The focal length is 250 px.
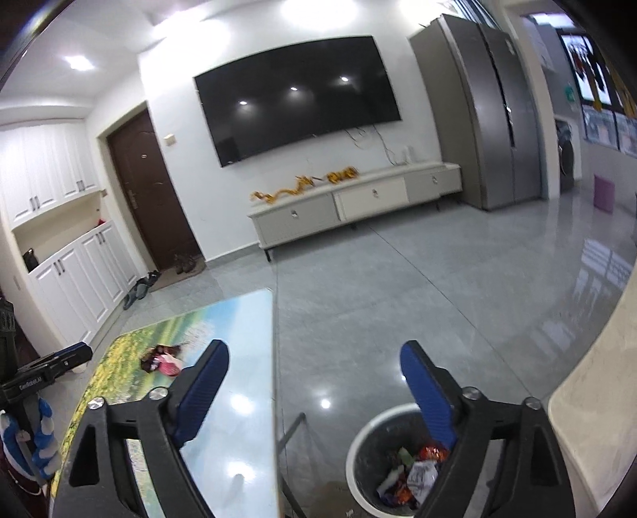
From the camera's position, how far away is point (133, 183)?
2213 mm

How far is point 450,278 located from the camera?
1148mm

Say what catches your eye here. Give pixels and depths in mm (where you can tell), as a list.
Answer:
- white-rimmed trash bin (378, 434): 434 mm
- grey tiled floor (438, 287): 1127 mm
- white TV cabinet (354, 203): 1829 mm
- pale marble counter (589, 403)
- steel fridge (498, 120)

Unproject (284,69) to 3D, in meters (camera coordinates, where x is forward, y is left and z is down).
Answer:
(1.415, 0.241, -1.655)

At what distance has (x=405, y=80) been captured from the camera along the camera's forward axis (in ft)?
5.20

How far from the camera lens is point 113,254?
209.1cm

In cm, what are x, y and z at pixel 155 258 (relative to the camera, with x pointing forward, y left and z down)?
(271.0, 208.2, -25.0)

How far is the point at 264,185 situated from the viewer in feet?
6.33

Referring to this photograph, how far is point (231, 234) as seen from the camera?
2112 millimetres

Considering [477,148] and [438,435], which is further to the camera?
[477,148]

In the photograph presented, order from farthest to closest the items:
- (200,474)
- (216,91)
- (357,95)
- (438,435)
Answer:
(357,95), (216,91), (200,474), (438,435)

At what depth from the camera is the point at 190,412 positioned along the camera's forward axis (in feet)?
0.22

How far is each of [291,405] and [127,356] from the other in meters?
0.58

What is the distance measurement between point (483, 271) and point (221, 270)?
2029 millimetres

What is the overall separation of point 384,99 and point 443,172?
2.679ft

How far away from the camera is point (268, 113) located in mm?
1588

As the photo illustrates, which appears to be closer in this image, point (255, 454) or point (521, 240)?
point (255, 454)
